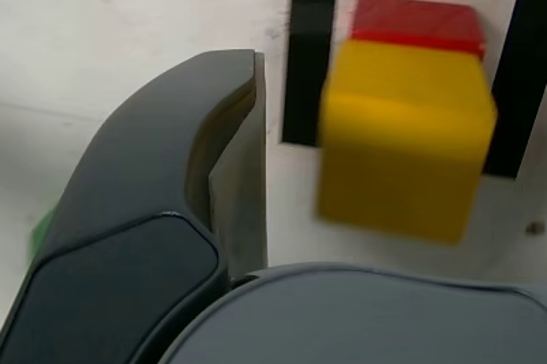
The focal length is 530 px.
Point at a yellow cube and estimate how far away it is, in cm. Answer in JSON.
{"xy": [408, 112], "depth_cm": 13.0}
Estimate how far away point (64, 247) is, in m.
0.075
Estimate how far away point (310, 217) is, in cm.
24.9
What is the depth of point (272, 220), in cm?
25.4
